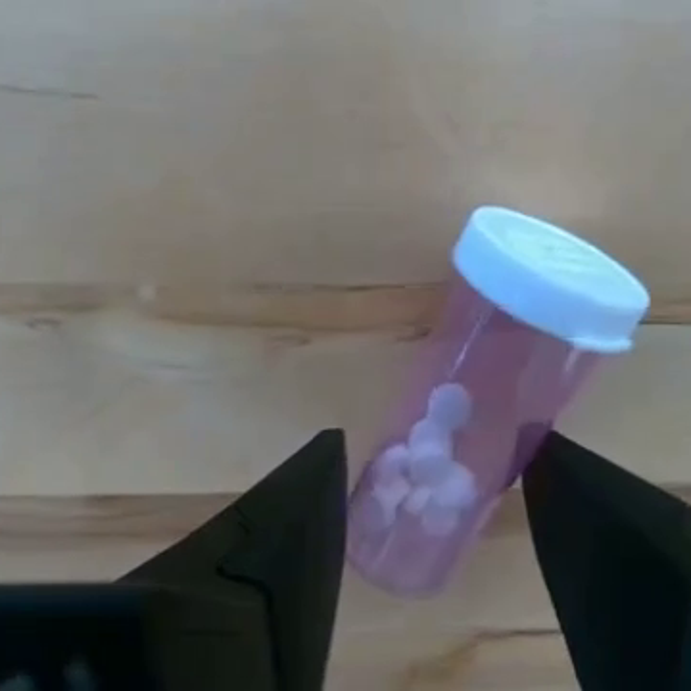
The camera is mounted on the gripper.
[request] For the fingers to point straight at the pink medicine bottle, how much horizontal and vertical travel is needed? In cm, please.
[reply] right: 0.4, then up: 1.2
